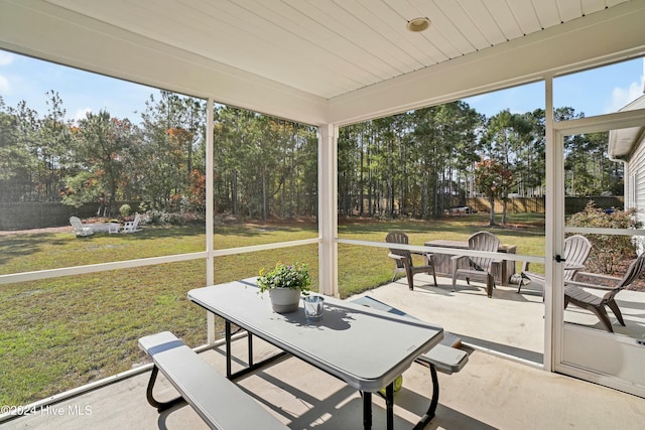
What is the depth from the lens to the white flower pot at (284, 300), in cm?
204.9
